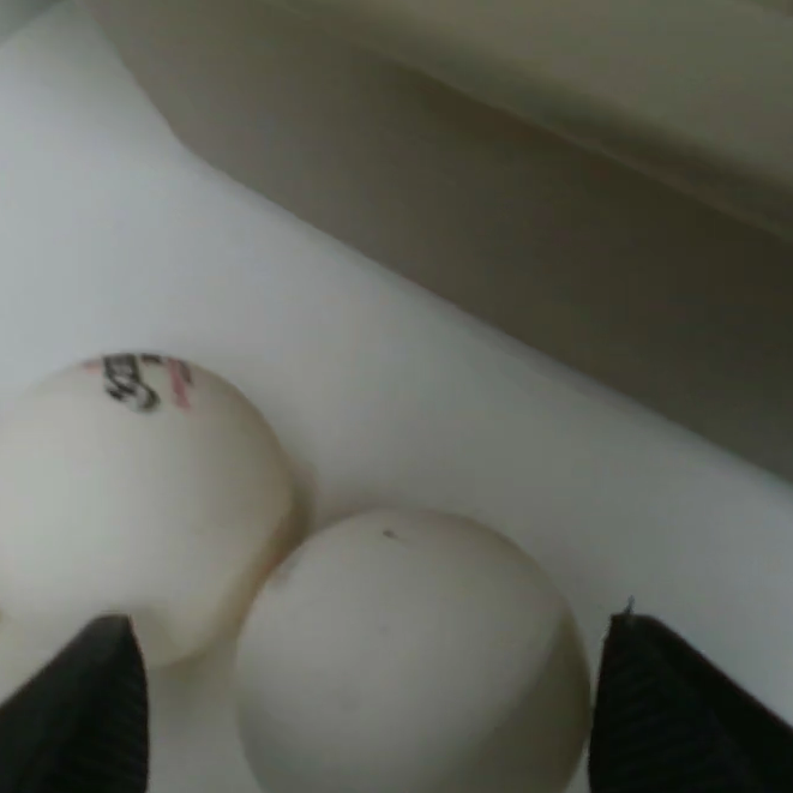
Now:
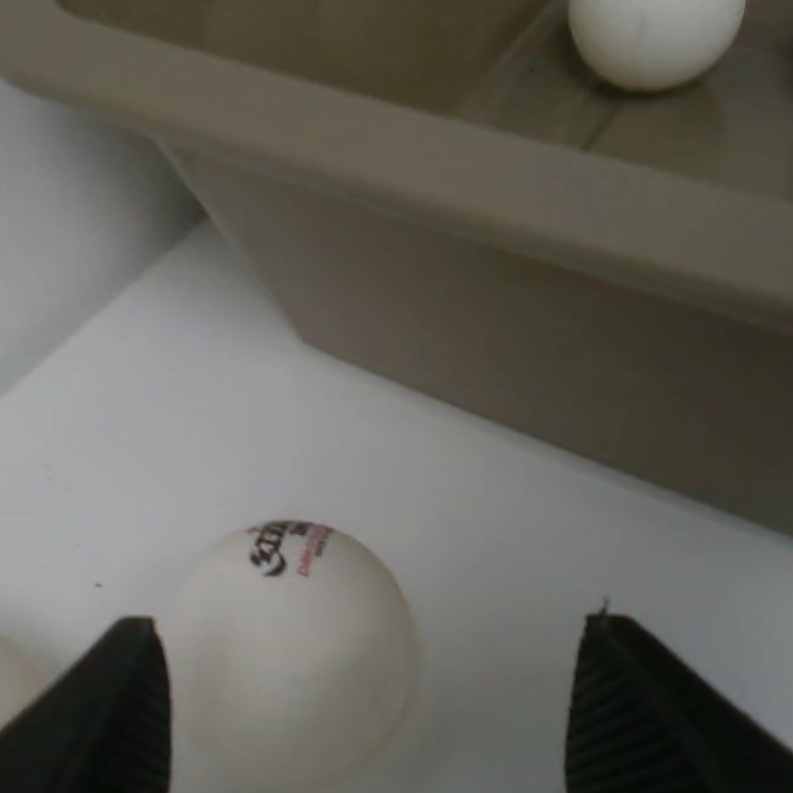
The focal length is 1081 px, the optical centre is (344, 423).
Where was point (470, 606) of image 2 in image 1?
[358, 493]
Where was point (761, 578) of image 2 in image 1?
[704, 496]
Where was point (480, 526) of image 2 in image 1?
[385, 397]
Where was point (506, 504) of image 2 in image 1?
[421, 374]
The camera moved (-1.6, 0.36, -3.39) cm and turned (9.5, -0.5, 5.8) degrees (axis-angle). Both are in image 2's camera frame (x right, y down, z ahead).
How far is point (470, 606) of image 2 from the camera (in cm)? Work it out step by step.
Match in image 1: (358, 493)
Lens distortion: small
Corrected for the turn = (358, 493) rotated by (-9.5, 0.5, -5.8) degrees = (384, 674)
Shift in x = 384 - 470 = -86 px
Pixels from centre = 384 - 344 = 40 px
Depth = (focal length * move right - pixels from centre * move ahead) / shift = (1081 * (-1.6) - 40 * (-3.39)) / (-86) = (-1729.6 - (-135.6)) / (-86) = -1594 / (-86) = 18.5 cm
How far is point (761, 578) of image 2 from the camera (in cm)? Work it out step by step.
Match in image 1: (704, 496)
Lens distortion: small
Corrected for the turn = (704, 496) rotated by (-9.5, 0.5, -5.8) degrees = (738, 641)
Shift in y = 641 - 578 = 63 px
Pixels from centre = 641 - 423 = 218 px
Depth = (focal length * move down - pixels from centre * move ahead) / shift = (1081 * 0.36 - 218 * (-3.39)) / 63 = (389.16 - (-739.02)) / 63 = 1128.18 / 63 = 17.9 cm
